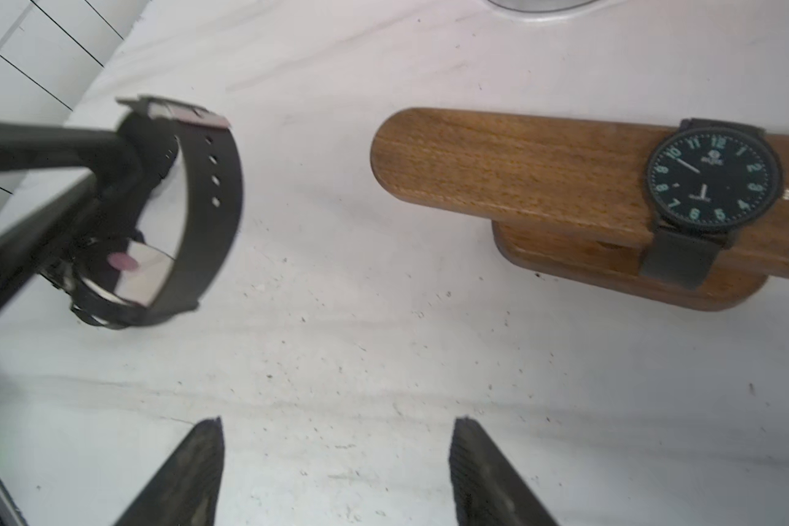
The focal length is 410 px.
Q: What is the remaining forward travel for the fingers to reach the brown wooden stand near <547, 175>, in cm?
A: 11.7
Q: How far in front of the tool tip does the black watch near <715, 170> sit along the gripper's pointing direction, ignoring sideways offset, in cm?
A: 8.6
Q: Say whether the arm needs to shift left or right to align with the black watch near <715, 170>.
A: right
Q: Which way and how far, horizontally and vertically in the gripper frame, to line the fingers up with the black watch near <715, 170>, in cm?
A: right 14.4 / up 2.9
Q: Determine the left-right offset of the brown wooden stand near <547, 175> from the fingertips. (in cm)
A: right 9.7
